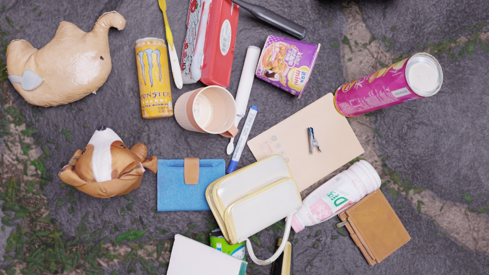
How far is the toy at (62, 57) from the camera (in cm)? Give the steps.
Edge pixels: (6, 68), (125, 23)
Physical size ≈ 23.2 cm
Size in pixels = √((125 − 6)² + (68 − 23)²) = 127 px
Focal length ≈ 350 px
Distance = focal length × physical size ÷ size in pixels = 350 × 23.2 ÷ 127 = 63.9 cm
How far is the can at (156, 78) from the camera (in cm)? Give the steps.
Edge pixels: (149, 37), (158, 118)
Physical size ≈ 15.4 cm
Size in pixels = √((158 − 149)² + (118 − 37)²) = 81 px
Distance = focal length × physical size ÷ size in pixels = 350 × 15.4 ÷ 81 = 66.5 cm
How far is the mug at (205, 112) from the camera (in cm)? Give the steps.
Edge pixels: (174, 109), (236, 109)
Physical size ≈ 11.5 cm
Size in pixels = 236 − 174 = 62 px
Distance = focal length × physical size ÷ size in pixels = 350 × 11.5 ÷ 62 = 64.9 cm
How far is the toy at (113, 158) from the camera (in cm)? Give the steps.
Edge pixels: (140, 142), (90, 195)
Physical size ≈ 12.2 cm
Size in pixels = √((140 − 90)² + (195 − 142)²) = 73 px
Distance = focal length × physical size ÷ size in pixels = 350 × 12.2 ÷ 73 = 58.5 cm
